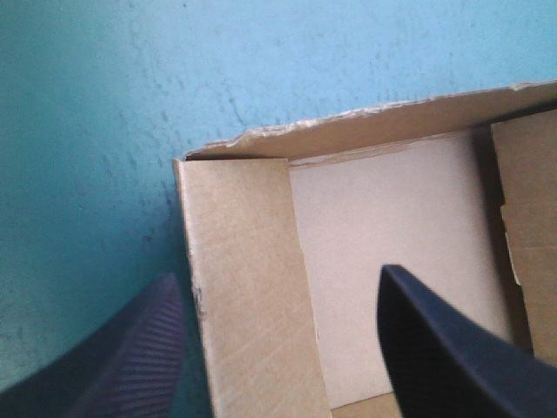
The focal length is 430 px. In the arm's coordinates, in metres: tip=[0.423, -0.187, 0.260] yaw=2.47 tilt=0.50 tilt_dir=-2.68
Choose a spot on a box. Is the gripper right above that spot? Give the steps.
Box: pixel (297, 209)
Where the gripper would land: (218, 258)
Gap right in the picture ≈ 0.055 m
Gap up in the picture ≈ 0.032 m
Picture right, in the arm's axes = (cos(yaw), sin(yaw)) = (cos(2.47), sin(2.47)) = (-0.783, 0.622)
Picture up, in the arm's axes = (-sin(yaw), cos(yaw)) = (-0.622, -0.783)
Move = gap right · picture right + gap up · picture up = 0.055 · (-0.783, 0.622) + 0.032 · (-0.622, -0.783) = (-0.063, 0.009) m
Target = tip + move = (0.423, -0.187) + (-0.063, 0.009) = (0.360, -0.178) m
Length of the move = √((-0.063)² + 0.009²) = 0.064 m
Lined up (within 0.02 m)? 0.064 ≥ 0.02, so no
